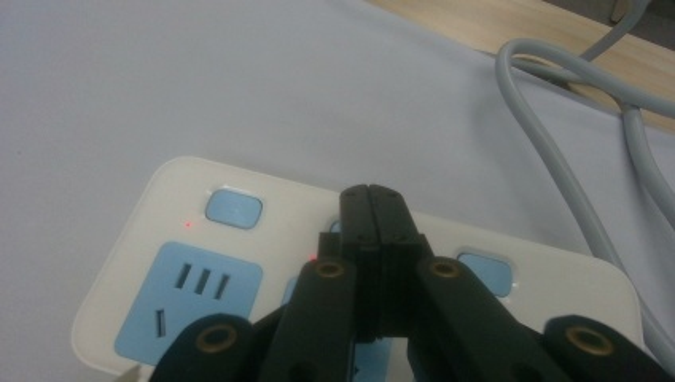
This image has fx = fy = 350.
How distant is the strip seen at (191, 239) from the surface at (118, 190)?
6.3 centimeters
How far from the camera would you say the strip seen at (191, 239) is?
11.0 centimeters
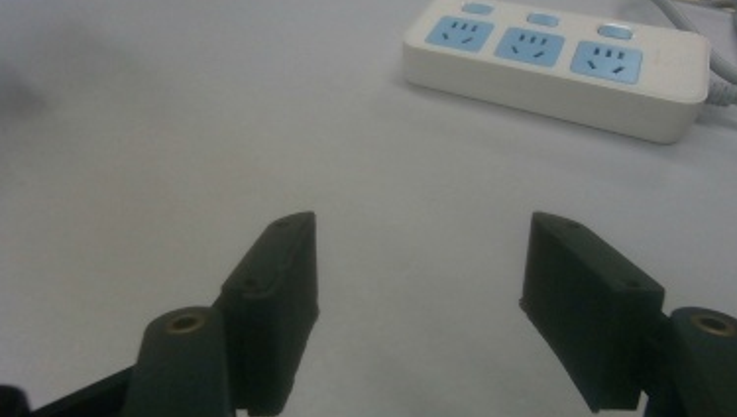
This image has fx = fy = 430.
How distant is the power strip seen at (559, 61) from the surface at (580, 28)?
3.9 centimeters
How far from the camera would you say the power strip seen at (559, 61) is?
23.2 centimeters
